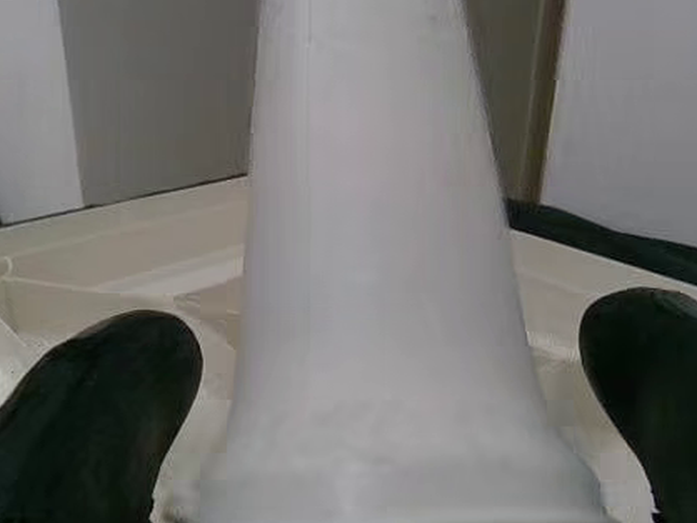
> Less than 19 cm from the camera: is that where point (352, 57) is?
yes
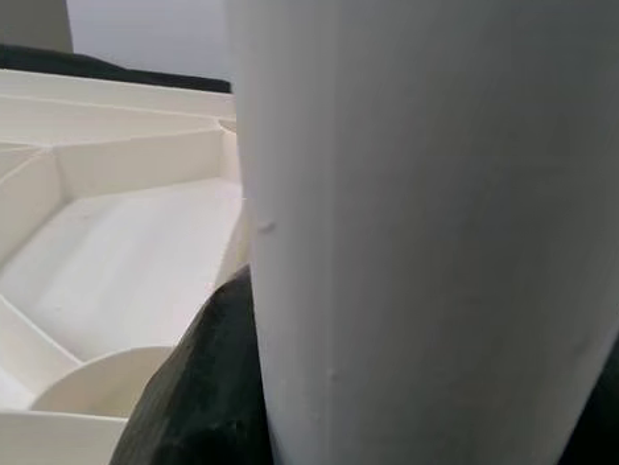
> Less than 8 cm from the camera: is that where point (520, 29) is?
yes
